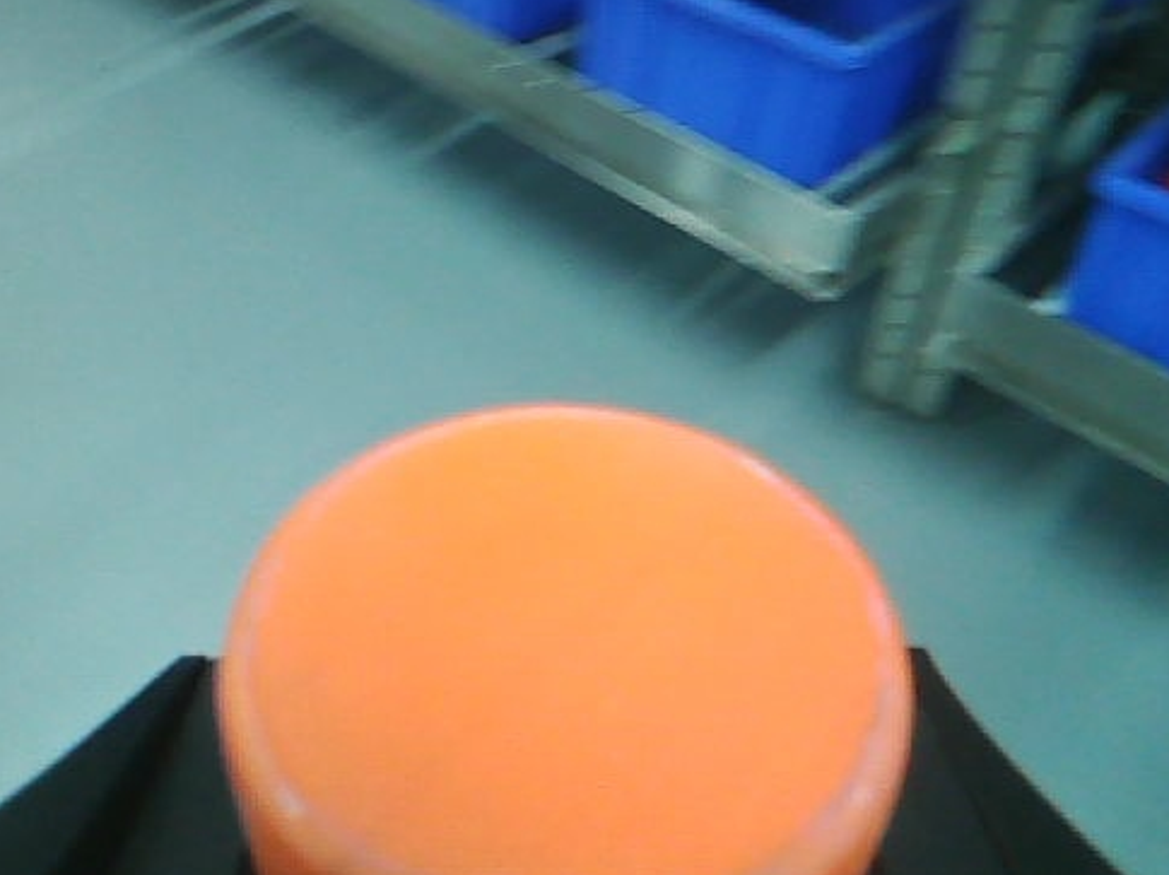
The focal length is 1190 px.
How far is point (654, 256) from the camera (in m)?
1.694
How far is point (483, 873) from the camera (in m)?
0.076
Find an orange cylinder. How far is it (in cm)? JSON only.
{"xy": [565, 664], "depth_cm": 8.9}
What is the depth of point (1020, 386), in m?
1.183
